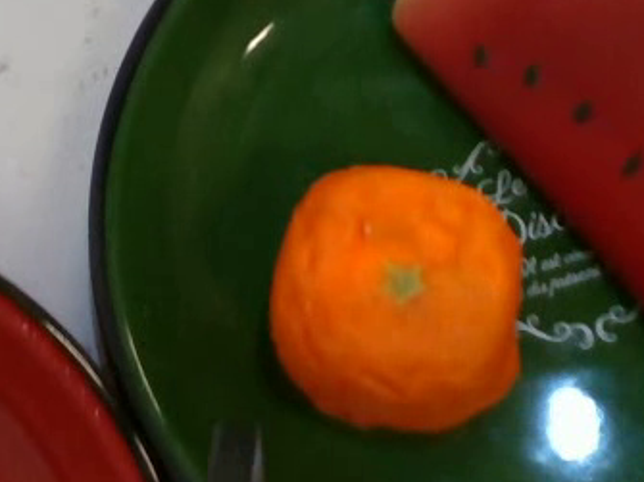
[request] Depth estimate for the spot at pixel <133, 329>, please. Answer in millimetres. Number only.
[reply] 279
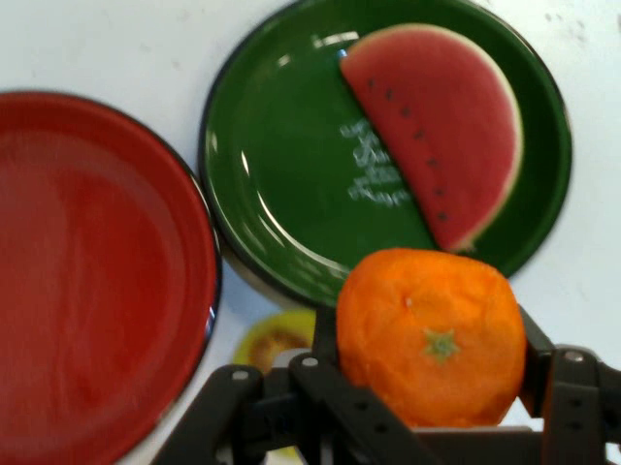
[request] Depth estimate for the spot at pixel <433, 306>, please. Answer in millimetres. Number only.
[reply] 149
